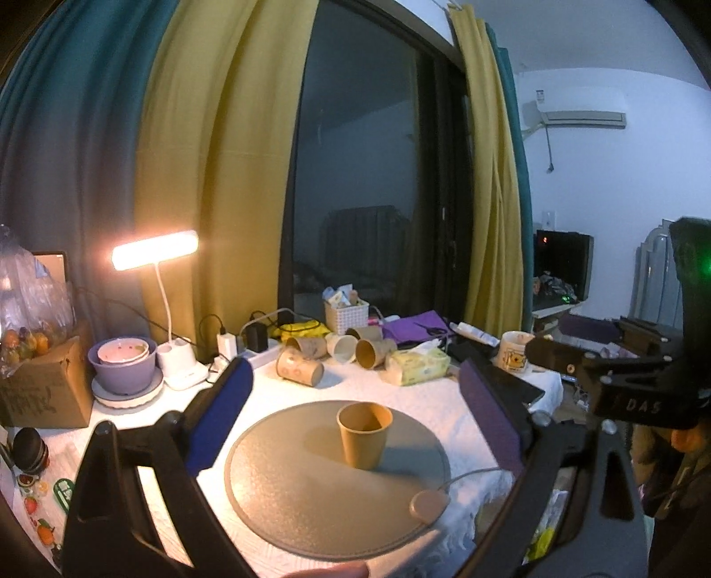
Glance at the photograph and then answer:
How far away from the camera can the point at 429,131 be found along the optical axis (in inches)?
47.63

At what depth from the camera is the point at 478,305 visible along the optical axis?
1234 millimetres

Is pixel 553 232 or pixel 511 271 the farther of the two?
pixel 553 232

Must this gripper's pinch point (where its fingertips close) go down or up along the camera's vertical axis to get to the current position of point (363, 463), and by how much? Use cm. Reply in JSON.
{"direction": "down", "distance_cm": 19.9}

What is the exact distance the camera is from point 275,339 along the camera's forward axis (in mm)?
719

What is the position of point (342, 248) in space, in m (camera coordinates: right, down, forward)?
(-0.042, -0.154, 1.017)

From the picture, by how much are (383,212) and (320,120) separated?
0.479 meters

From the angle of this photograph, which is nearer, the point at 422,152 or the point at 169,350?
the point at 169,350

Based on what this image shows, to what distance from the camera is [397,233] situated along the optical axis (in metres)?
1.215

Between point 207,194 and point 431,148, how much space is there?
1134 mm

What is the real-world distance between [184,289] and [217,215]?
0.175m

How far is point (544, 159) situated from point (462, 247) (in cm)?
148.0

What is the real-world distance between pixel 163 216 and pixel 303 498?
55.7 centimetres

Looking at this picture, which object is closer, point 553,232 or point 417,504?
point 417,504

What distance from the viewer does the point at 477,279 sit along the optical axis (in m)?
1.201

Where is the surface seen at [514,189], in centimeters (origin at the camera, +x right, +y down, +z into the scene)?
(79.2, -49.3, 111.2)

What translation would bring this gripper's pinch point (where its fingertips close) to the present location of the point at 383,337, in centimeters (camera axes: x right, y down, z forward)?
(7.9, 9.5, 59.9)

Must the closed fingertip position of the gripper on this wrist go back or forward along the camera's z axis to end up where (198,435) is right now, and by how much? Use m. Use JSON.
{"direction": "back", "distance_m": 0.058}

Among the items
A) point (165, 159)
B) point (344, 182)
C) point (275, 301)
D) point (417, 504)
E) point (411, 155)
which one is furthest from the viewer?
point (411, 155)

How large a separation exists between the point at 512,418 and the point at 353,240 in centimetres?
100.0

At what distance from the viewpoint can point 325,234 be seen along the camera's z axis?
947mm

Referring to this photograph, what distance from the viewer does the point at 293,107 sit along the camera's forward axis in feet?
1.948

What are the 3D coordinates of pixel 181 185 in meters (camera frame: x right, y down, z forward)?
(-0.356, -0.215, 0.452)

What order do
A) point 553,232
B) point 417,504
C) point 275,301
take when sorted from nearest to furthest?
point 417,504, point 275,301, point 553,232

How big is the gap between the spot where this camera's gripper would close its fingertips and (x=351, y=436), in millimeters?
226

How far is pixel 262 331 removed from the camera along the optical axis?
638 millimetres

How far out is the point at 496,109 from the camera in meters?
1.064
